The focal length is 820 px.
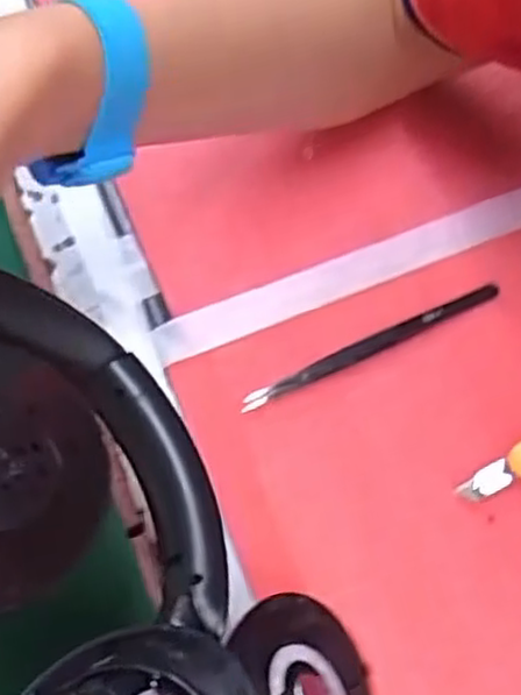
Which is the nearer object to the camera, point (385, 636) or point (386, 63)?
point (385, 636)

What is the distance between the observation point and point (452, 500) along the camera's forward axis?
1.176 feet

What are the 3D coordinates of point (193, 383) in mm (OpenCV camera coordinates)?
(-31, 17, 383)

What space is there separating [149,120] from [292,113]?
0.07 metres

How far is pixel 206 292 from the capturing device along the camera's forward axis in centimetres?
39.9

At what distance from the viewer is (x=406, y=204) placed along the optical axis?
413mm

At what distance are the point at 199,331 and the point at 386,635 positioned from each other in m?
0.16

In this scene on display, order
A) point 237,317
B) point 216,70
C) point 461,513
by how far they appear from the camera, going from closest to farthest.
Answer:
point 216,70, point 461,513, point 237,317

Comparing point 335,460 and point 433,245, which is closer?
point 335,460

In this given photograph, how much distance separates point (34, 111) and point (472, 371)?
0.22 m

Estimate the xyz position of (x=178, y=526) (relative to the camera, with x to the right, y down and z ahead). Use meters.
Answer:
(-0.026, 0.057, 0.261)

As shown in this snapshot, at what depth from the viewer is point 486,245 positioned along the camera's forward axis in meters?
0.41

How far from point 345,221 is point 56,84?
0.19 meters

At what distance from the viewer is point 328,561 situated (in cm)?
35.0

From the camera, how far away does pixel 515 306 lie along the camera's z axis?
39.4 cm

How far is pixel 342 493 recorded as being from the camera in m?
0.36

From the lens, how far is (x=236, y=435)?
1.215 ft

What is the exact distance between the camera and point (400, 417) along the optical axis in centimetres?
37.1

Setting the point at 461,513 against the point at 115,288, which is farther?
the point at 115,288

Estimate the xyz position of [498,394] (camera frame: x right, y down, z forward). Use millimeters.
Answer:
(111, 22, 375)

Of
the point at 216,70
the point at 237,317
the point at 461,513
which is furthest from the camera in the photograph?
the point at 237,317

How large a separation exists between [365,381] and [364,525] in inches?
2.63

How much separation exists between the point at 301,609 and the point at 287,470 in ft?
0.28
